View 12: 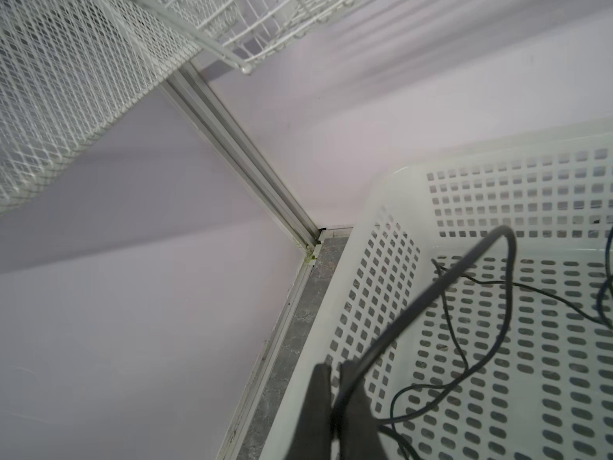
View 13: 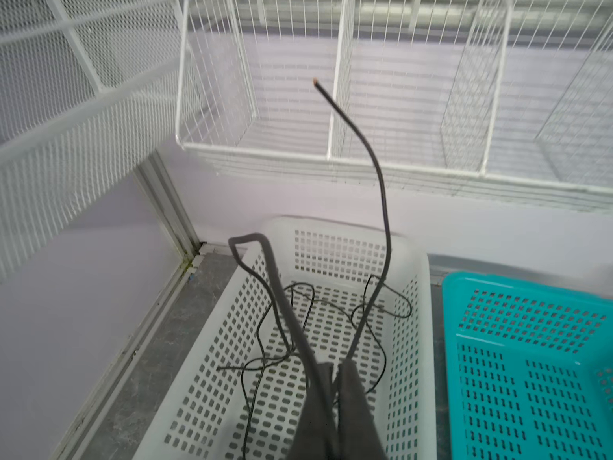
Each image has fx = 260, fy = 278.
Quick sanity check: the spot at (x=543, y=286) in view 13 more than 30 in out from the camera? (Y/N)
N.
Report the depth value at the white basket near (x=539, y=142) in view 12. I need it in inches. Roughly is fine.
Measured from the camera, the white basket near (x=539, y=142) in view 12 is 8 in away.
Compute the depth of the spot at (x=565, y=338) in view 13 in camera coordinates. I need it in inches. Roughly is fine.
The range from the camera to the spot at (x=565, y=338) in view 13 is 14 in.
